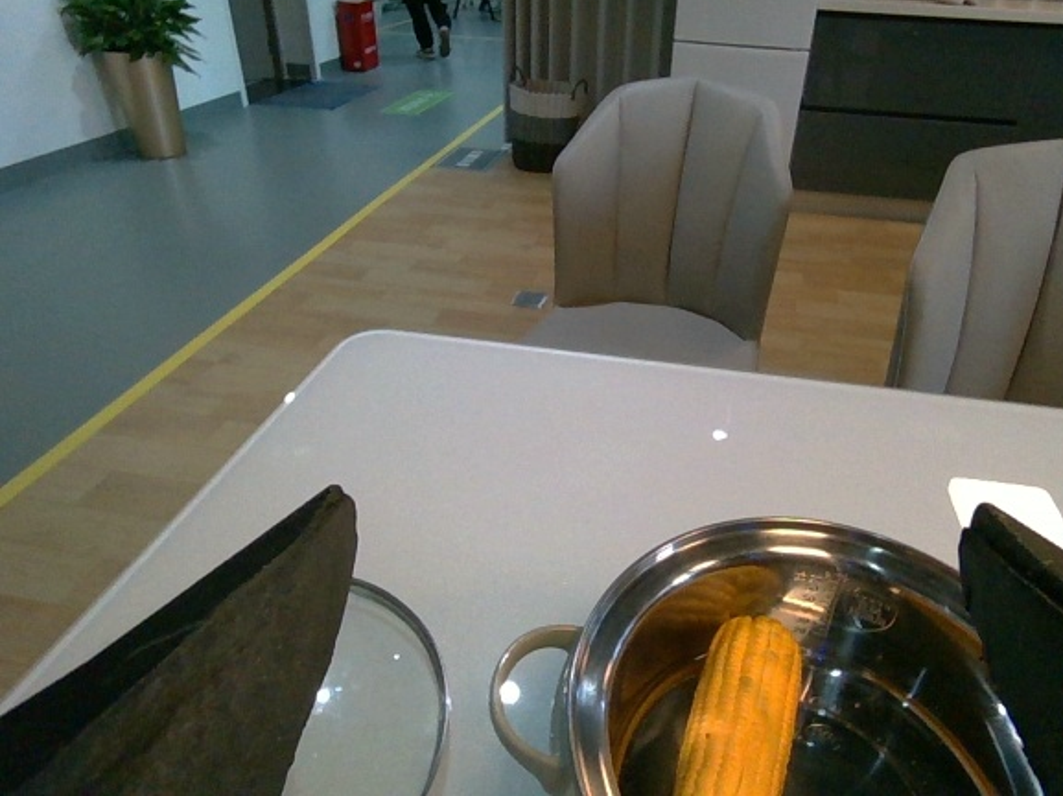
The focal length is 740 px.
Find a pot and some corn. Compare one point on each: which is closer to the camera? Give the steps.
Pot: pixel (903, 714), depth ≈ 38.4 cm
Corn: pixel (734, 754), depth ≈ 33.5 cm
Depths: 33.5 < 38.4
Closer: corn
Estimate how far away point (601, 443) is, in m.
0.71
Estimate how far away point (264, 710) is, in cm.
7.8
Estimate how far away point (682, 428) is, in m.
0.73
